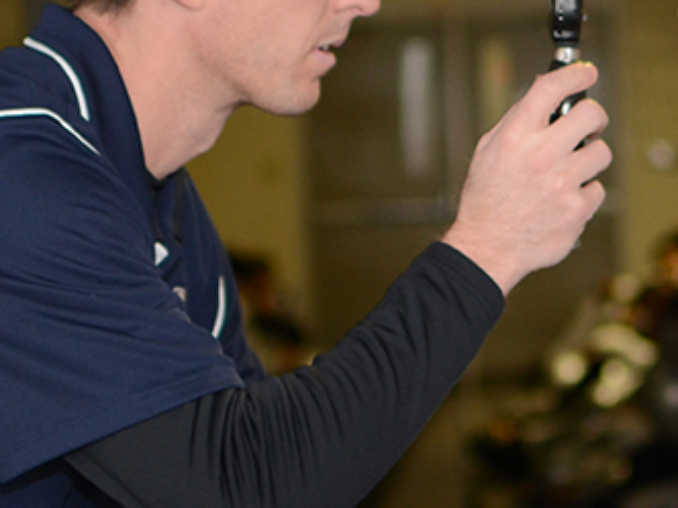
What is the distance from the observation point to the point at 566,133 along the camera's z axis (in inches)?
53.7

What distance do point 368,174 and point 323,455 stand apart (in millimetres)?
10459

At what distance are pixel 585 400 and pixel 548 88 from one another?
5.48m

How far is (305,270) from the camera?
11656 mm

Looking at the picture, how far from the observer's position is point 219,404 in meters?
1.27

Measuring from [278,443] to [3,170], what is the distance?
30 centimetres

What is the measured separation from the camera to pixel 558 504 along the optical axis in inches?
222

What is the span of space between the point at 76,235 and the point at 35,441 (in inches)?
6.1

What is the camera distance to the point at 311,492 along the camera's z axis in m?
1.26

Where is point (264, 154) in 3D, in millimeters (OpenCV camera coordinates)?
(-503, -678, 11564)

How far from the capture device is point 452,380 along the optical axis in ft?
4.27

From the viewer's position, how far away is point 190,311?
5.68ft

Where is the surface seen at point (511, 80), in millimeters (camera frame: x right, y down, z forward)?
(1162, -1170, 11482)

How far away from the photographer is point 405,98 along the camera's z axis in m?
11.6

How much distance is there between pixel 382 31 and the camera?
1158cm

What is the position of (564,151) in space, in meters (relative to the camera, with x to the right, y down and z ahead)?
(0.18, -0.08, 1.37)
